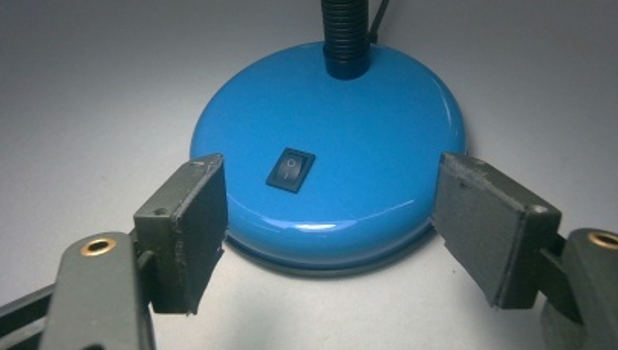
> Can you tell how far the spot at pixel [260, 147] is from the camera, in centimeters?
~15.6 cm
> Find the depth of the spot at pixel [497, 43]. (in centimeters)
~21.4 cm
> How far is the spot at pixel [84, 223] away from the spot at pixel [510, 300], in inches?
~7.6 in
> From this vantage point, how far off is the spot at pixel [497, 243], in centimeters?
~7.5 cm
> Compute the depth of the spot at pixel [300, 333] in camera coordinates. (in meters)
~0.132 m
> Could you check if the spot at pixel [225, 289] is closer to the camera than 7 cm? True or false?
false
